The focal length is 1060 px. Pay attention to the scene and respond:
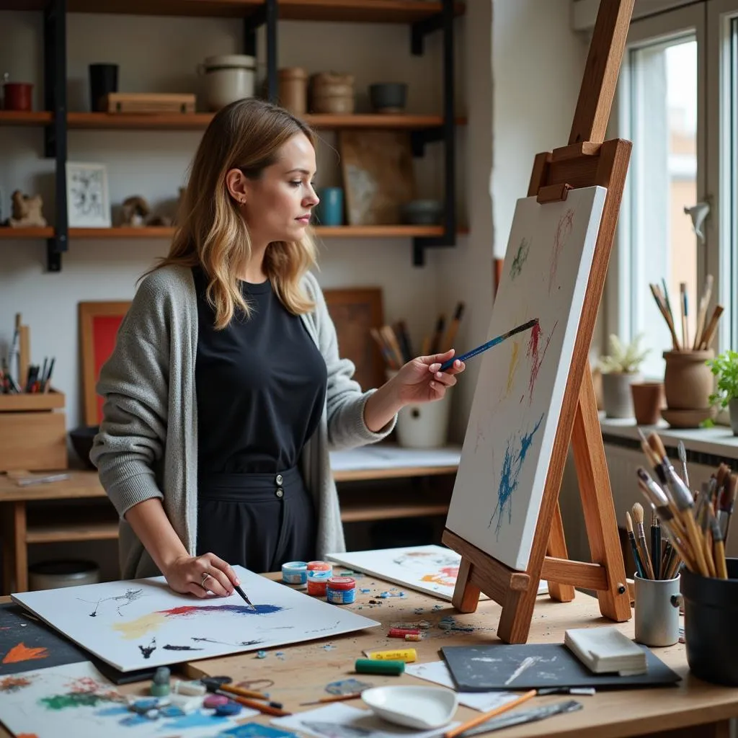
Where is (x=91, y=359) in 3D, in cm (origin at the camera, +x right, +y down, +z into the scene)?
(-93, -3, 352)

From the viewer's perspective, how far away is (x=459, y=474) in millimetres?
1857

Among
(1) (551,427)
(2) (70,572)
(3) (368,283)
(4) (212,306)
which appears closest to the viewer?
(1) (551,427)

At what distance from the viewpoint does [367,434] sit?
2.20 m

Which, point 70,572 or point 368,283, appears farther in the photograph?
point 368,283

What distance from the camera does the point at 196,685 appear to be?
53.8 inches

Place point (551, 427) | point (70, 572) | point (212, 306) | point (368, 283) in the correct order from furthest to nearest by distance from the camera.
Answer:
1. point (368, 283)
2. point (70, 572)
3. point (212, 306)
4. point (551, 427)

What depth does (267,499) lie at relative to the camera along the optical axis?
215cm

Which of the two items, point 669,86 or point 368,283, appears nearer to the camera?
point 669,86

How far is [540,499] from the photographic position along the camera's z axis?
1.50 metres

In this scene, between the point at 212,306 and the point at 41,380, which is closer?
the point at 212,306

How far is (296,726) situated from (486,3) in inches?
107

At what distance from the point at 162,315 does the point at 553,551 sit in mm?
850

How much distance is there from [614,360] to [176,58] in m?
1.76

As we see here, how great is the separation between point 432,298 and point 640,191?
2.85 ft

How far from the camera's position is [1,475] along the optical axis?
10.5ft

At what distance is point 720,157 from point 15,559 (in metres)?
2.28

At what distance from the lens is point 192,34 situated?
11.6 feet

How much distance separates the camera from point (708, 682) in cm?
138

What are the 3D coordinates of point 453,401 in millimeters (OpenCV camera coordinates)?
(301, 114, 3750)

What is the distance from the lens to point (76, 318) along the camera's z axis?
3.53 meters

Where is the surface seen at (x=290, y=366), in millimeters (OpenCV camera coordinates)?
(-160, -5, 2156)

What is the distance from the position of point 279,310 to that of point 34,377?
1.39m
